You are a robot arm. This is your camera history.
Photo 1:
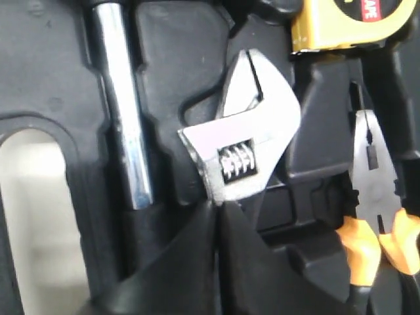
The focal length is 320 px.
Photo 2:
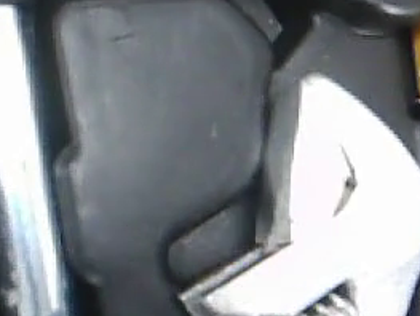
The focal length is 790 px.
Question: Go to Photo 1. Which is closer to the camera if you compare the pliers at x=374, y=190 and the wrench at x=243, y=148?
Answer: wrench

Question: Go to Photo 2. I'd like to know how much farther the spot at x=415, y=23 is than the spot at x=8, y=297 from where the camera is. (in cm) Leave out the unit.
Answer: 2.2

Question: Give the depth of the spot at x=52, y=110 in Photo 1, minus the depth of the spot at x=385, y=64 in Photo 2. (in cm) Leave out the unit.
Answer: -3.0

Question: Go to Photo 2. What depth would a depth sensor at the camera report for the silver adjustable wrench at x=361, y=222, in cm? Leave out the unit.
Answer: 13.2

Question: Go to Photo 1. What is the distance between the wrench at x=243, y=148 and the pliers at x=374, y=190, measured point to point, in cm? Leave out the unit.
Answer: 7.3

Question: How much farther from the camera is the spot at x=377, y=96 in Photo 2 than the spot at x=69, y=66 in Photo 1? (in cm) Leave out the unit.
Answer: 2.7

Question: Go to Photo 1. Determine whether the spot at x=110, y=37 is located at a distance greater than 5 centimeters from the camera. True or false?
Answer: True.

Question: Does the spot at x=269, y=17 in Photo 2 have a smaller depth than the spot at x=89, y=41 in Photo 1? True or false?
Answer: False.

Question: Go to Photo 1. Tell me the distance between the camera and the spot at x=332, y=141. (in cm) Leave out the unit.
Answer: 14.4

